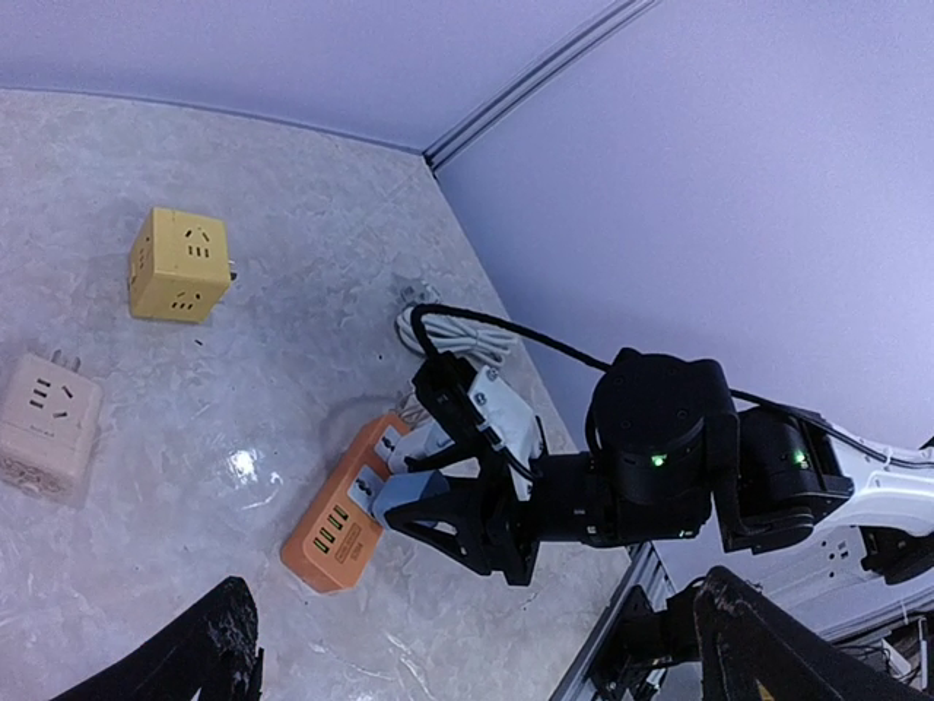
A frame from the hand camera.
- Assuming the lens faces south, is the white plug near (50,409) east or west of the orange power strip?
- east
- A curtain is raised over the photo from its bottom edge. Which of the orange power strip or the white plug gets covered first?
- the orange power strip
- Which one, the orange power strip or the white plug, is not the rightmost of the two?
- the white plug
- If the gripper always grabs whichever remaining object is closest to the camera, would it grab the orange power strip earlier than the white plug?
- no
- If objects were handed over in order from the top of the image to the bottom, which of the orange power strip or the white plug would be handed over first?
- the white plug
